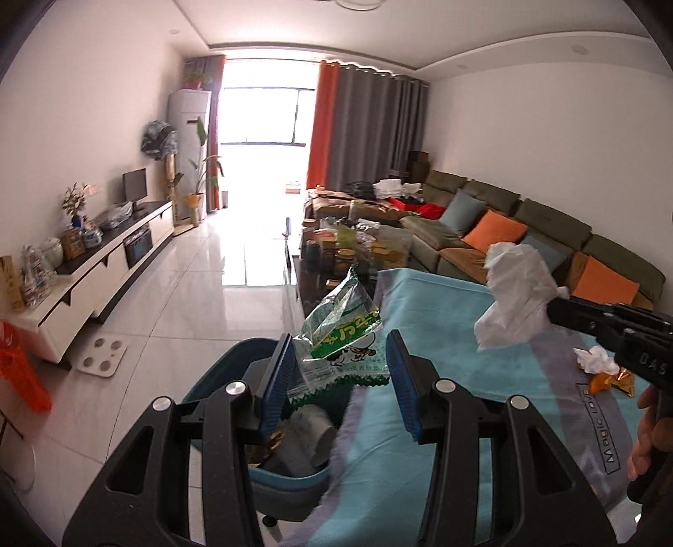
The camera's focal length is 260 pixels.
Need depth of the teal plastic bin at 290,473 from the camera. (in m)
0.28 metres

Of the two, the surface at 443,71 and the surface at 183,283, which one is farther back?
the surface at 443,71

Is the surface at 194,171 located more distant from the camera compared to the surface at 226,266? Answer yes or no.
yes

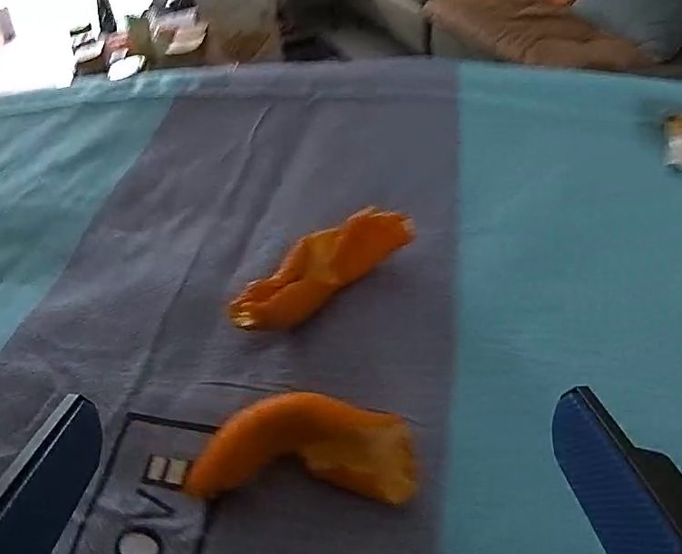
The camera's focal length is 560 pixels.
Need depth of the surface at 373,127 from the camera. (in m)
0.28 metres

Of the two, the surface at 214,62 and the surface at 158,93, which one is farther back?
the surface at 214,62

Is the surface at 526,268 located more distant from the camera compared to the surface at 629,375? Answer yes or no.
yes

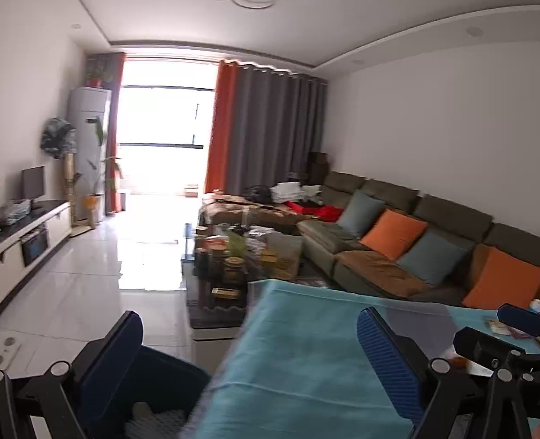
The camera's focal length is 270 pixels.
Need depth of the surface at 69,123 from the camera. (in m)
2.35 metres

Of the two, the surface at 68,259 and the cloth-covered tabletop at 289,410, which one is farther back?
the surface at 68,259

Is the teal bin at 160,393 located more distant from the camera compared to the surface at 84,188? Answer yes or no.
no

